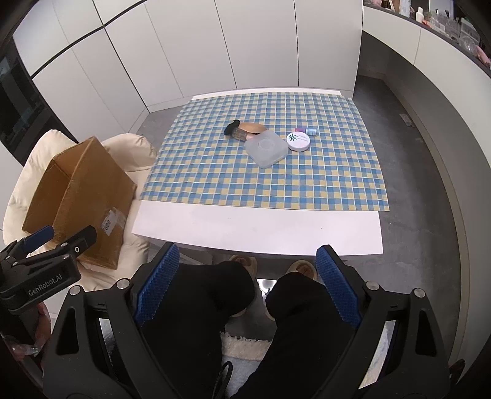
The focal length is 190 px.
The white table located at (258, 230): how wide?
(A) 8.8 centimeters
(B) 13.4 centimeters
A
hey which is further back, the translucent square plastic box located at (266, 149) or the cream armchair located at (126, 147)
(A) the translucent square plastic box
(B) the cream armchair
B
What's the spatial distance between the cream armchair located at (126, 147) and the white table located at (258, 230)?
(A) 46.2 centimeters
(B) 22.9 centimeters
A
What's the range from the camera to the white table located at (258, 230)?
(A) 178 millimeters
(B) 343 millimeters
B
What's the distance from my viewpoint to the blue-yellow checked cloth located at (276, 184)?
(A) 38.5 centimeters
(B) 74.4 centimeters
A
